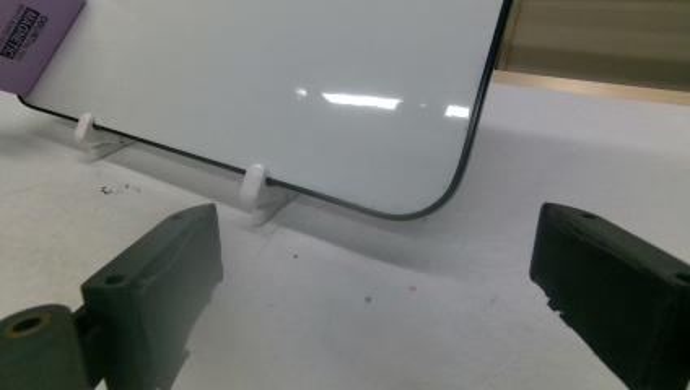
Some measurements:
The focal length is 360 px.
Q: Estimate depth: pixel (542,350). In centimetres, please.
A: ~14.3 cm
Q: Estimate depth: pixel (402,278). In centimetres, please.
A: ~17.4 cm
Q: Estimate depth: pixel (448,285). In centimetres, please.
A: ~17.0 cm
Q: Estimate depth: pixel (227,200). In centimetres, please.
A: ~23.0 cm
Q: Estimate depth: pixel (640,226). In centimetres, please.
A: ~19.3 cm
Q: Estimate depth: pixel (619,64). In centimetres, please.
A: ~112.5 cm
